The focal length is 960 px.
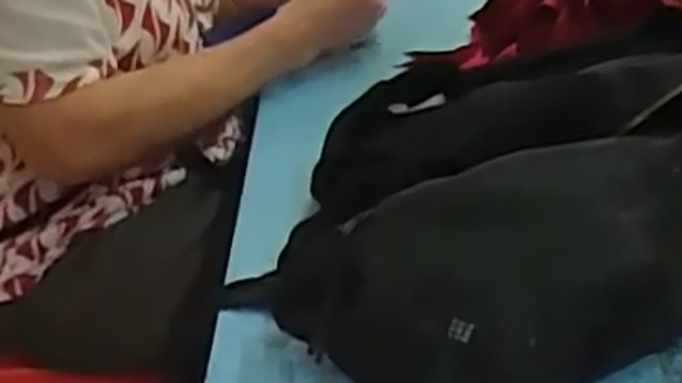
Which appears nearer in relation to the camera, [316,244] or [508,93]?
[316,244]

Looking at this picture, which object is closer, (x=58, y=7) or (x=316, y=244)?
(x=316, y=244)

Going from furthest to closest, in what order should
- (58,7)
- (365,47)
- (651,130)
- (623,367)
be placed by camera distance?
(365,47) → (58,7) → (651,130) → (623,367)

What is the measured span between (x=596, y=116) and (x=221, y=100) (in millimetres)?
360

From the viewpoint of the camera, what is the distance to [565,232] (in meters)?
0.454

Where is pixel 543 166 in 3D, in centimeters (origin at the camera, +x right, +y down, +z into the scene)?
(10.6, -1.3, 49.6)

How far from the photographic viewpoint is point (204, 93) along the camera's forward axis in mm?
807

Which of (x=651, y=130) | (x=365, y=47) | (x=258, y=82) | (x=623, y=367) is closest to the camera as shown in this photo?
(x=623, y=367)

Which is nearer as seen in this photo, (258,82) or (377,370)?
(377,370)

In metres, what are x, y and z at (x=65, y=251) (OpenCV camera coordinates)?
(-0.243, 0.052, 0.900)

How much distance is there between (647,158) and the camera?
0.515 meters

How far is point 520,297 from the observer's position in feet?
1.507

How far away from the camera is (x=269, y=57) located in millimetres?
832

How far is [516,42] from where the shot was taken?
777 millimetres

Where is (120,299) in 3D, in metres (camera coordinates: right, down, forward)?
(-0.206, 0.101, 0.950)

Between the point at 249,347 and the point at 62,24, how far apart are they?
328 millimetres

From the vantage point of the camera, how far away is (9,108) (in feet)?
2.487

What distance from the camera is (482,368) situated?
470mm

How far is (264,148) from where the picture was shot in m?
0.870

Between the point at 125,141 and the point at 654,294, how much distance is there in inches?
18.20

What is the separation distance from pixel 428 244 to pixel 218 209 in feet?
1.633

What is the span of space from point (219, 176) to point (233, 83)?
0.466ft

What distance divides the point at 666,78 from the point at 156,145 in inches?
16.73
